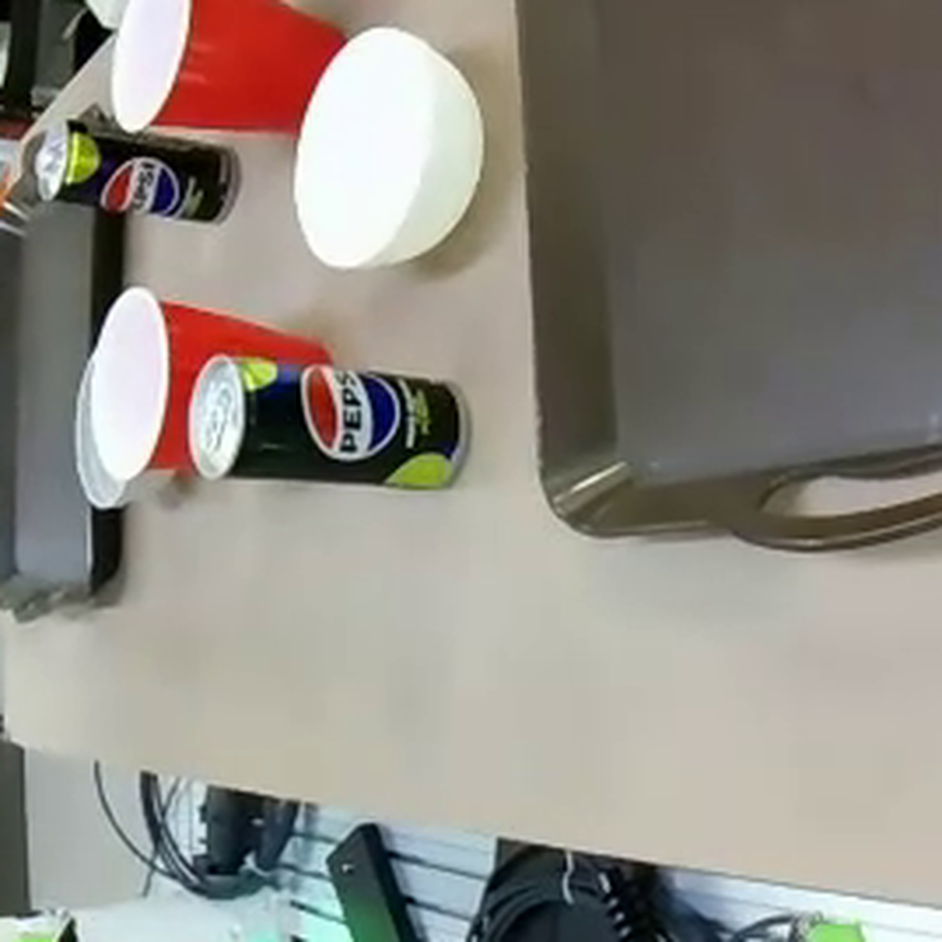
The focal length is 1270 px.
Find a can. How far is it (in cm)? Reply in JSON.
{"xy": [267, 418], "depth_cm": 51.0}
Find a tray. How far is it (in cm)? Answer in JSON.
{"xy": [898, 197], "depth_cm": 37.3}
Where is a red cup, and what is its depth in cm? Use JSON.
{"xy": [211, 57], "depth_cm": 59.3}
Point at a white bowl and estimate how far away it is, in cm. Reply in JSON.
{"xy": [390, 134], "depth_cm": 53.2}
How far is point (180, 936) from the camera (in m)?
1.018
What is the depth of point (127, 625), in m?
0.900
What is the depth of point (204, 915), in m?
1.038
